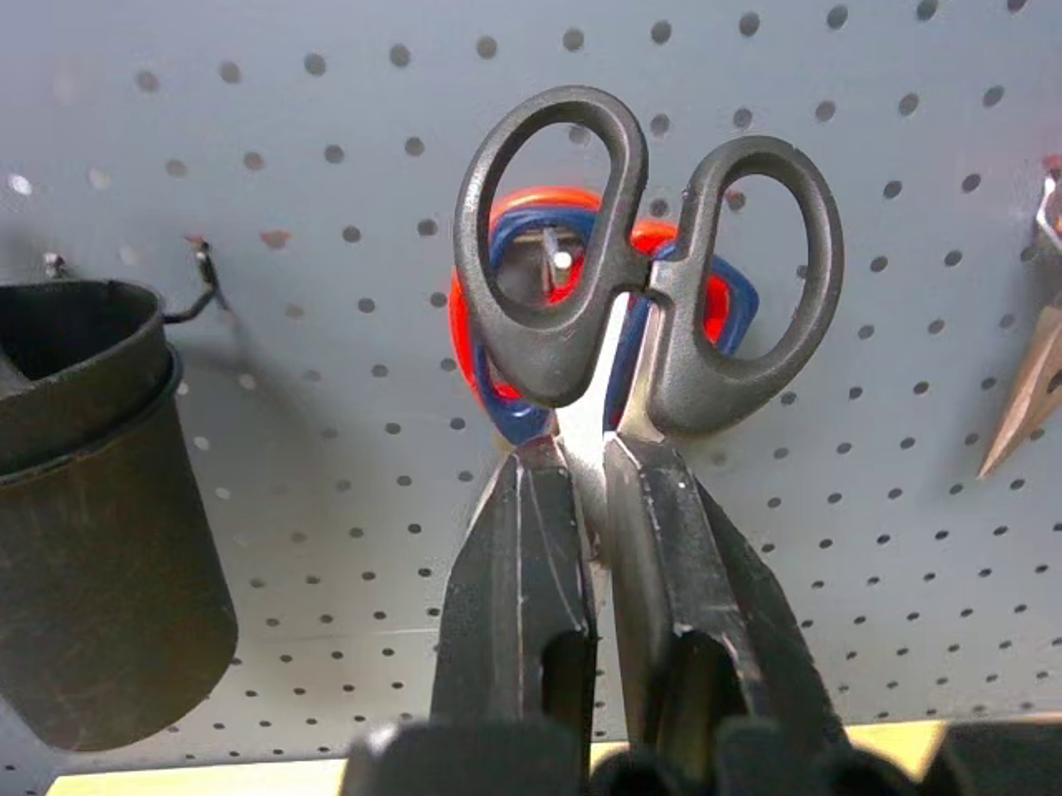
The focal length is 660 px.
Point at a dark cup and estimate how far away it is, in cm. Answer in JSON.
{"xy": [83, 549], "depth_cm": 15.3}
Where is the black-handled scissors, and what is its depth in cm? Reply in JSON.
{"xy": [647, 267], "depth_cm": 10.1}
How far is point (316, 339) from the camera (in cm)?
21.8
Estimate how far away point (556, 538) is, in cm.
7.4
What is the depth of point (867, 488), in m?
0.257
